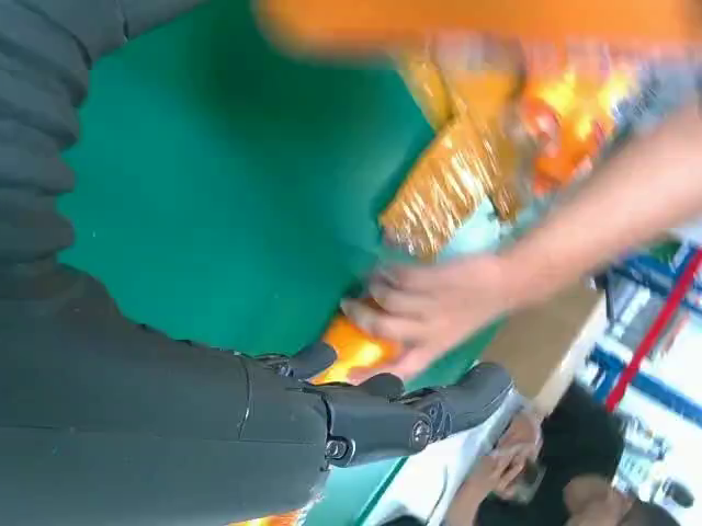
Operator: I'd like to know which is nearer the camera: the spot at pixel (166, 158) or the spot at pixel (287, 125).
Robot: the spot at pixel (166, 158)
Operator: Camera distance of the spot at pixel (489, 473)?
Robot: roughly 115.8 cm
Operator: Identify the one closer to the camera: the spot at pixel (210, 186) or the spot at pixel (566, 468).
Robot: the spot at pixel (210, 186)
Operator: Please report the distance between the lens and the spot at pixel (397, 65).
Robot: roughly 37.1 cm
Operator: Looking at this photo, what's the depth of the spot at pixel (144, 208)?
Robot: roughly 28.2 cm
